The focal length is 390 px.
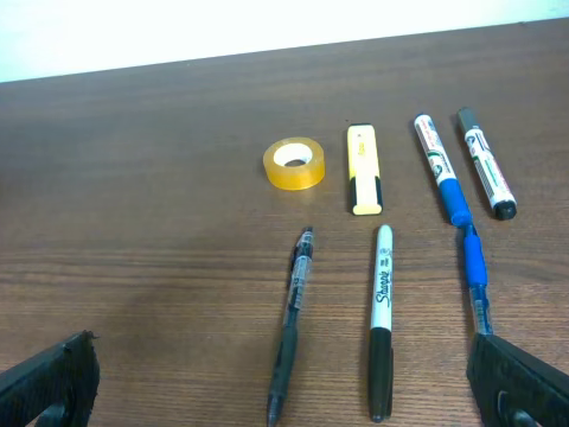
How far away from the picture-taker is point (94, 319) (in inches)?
10.86

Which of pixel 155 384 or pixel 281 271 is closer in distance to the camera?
pixel 155 384

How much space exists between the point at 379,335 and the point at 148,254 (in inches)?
7.59

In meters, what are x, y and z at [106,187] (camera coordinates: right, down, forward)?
(-0.180, -0.026, 0.389)

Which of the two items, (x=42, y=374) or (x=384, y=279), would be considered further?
(x=384, y=279)

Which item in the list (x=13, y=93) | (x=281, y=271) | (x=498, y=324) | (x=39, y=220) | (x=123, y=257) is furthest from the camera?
(x=13, y=93)

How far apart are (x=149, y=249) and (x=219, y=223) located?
6.1 centimetres

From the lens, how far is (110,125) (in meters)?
0.48

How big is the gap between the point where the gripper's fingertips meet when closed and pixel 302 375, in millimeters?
144

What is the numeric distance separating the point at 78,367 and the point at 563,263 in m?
0.28

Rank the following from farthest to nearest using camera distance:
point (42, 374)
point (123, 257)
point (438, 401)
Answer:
point (123, 257) → point (438, 401) → point (42, 374)

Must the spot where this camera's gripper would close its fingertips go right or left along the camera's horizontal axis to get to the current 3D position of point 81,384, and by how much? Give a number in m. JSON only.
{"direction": "left", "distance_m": 0.047}

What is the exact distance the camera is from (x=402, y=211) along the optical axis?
30.5 cm

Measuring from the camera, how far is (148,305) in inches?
10.90

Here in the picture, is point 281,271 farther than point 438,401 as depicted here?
Yes

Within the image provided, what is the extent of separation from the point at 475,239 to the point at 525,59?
0.31 metres

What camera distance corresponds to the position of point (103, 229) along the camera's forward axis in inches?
13.57

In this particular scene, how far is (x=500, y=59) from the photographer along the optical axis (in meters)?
0.45

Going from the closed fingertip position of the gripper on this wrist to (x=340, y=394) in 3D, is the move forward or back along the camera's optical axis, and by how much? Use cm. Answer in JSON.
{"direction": "forward", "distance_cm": 11.9}

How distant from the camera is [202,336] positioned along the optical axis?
0.25 metres

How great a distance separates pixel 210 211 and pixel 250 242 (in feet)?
0.19

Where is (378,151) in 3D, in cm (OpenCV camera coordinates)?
(8.9, -5.9, 36.4)

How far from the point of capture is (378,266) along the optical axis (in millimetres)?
259

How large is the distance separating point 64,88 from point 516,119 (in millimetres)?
616

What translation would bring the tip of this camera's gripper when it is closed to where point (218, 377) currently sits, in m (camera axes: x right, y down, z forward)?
(-0.040, 0.065, 0.137)

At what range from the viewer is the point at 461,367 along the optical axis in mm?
214

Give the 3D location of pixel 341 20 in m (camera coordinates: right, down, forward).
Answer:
(0.082, -0.274, 0.542)
